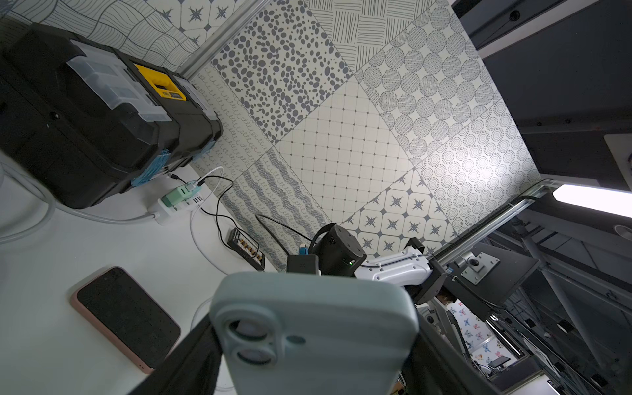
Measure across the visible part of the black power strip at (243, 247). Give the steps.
Real size ≈ 13.6 cm
Opposite edges: (229, 234), (264, 265)
Size in the image = √((264 − 229)² + (265 − 234)²) = 47 px
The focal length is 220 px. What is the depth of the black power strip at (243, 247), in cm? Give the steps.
Distance = focal length × real size ÷ size in the image = 220 × 13.6 ÷ 47 = 63.7 cm
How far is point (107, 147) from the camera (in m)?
0.31
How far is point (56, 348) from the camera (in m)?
0.24
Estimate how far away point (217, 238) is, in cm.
58.8
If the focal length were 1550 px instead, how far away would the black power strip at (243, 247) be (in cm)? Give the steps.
Distance = focal length × real size ÷ size in the image = 1550 × 13.6 ÷ 47 = 448.5 cm
